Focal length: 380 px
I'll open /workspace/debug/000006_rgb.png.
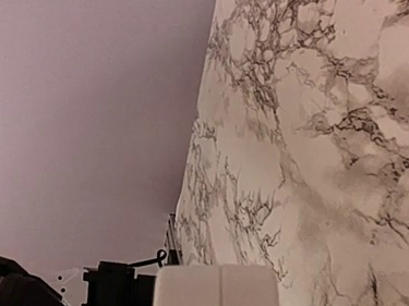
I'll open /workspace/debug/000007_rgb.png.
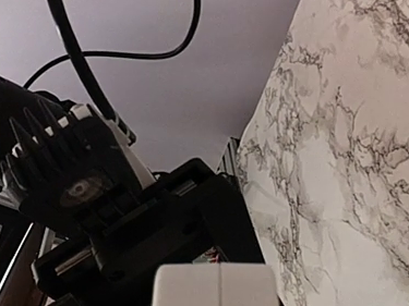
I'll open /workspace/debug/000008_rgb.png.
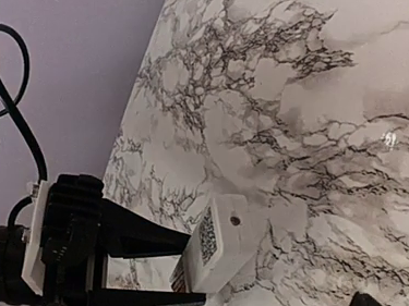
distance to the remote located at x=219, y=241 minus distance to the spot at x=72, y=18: -52.0 cm.
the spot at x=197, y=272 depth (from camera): 22.1 cm.
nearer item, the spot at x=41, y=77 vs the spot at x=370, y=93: The spot at x=370, y=93.
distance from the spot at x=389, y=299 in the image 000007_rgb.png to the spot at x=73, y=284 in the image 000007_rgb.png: 18.7 cm.
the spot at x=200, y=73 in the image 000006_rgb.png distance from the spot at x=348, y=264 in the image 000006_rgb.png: 55.6 cm.
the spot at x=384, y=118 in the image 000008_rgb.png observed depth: 21.2 cm.
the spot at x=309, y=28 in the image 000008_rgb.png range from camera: 29.8 cm.
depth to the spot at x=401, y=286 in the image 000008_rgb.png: 17.2 cm.
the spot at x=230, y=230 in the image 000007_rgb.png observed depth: 15.5 cm.
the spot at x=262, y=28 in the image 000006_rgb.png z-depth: 34.9 cm.
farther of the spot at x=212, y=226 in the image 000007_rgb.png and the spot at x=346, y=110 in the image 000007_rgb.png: The spot at x=346, y=110 in the image 000007_rgb.png.
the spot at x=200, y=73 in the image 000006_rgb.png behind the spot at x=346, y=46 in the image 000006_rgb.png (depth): 48.6 cm.
